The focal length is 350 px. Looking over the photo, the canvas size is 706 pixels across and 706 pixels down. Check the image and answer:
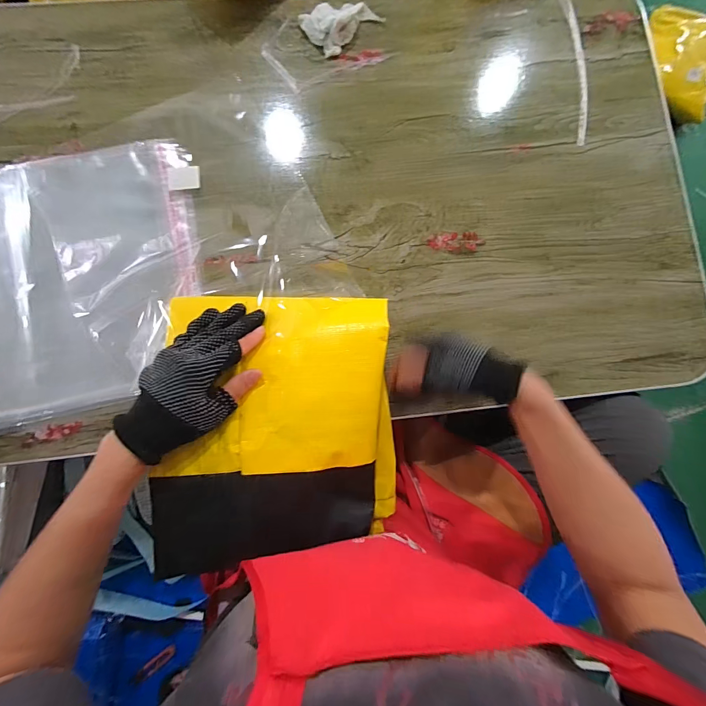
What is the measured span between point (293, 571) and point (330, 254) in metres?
0.338

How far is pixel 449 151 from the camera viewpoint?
464mm

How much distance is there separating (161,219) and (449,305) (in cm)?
38.3

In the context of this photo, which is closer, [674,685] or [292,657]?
[292,657]

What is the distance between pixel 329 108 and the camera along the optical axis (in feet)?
1.469

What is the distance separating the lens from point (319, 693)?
0.615 ft

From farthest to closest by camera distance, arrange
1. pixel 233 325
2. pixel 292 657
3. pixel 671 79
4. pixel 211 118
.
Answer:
1. pixel 671 79
2. pixel 211 118
3. pixel 233 325
4. pixel 292 657

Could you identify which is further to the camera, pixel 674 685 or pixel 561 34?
pixel 561 34

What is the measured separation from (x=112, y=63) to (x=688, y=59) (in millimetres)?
1436

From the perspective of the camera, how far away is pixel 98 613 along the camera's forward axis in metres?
0.757

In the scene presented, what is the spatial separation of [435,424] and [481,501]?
126 millimetres

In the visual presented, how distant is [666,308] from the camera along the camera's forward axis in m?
0.487

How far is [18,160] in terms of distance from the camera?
0.396 meters

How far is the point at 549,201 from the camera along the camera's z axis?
0.478 metres

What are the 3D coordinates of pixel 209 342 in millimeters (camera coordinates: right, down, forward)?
(-140, -11, 325)

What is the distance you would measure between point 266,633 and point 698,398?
1.264 metres

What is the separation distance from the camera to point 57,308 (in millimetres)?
388

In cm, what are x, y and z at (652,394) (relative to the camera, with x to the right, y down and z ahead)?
(83.5, 11.2, 104.1)

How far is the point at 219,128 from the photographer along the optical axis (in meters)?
0.423

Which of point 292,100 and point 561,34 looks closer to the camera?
point 292,100

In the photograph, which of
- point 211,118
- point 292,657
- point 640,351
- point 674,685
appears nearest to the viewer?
point 292,657

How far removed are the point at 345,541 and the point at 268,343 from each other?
0.196 meters

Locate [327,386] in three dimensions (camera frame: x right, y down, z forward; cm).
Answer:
(-2.7, 3.2, 34.6)
